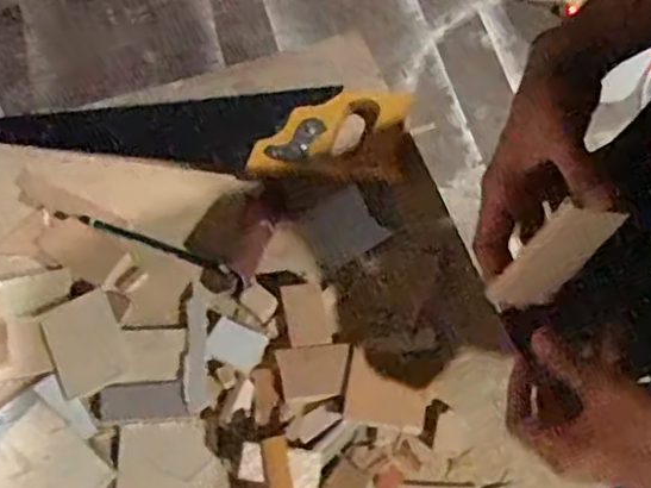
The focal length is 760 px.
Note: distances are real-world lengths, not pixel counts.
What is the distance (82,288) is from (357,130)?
286mm

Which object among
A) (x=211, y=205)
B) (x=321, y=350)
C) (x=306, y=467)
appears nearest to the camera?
(x=306, y=467)

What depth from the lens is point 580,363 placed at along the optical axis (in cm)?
47.4

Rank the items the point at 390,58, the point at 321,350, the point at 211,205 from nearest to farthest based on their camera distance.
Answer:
the point at 321,350
the point at 211,205
the point at 390,58

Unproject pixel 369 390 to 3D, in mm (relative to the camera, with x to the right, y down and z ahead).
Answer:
(36, 119, 616)

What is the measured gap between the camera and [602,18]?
18.74 inches

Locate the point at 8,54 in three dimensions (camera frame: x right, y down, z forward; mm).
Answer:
(-799, -480, 1954)

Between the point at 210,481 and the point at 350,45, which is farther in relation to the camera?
the point at 350,45

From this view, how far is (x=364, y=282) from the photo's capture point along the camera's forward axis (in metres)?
0.658

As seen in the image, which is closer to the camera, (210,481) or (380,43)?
(210,481)

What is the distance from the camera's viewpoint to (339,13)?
172.0 centimetres

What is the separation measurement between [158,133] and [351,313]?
0.265m

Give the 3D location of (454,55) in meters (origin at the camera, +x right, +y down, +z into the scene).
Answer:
(0.287, -0.421, 1.695)

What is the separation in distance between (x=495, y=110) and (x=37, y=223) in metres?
1.160

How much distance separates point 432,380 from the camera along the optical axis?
62.2 cm

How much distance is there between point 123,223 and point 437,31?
47.46 inches

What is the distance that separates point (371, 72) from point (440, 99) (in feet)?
3.105

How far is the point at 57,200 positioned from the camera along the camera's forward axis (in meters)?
0.716

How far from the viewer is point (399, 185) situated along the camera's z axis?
2.259ft

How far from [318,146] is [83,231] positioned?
0.224 meters

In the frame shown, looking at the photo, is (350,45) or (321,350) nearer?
(321,350)

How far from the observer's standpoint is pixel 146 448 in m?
0.609

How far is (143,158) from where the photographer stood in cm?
73.1
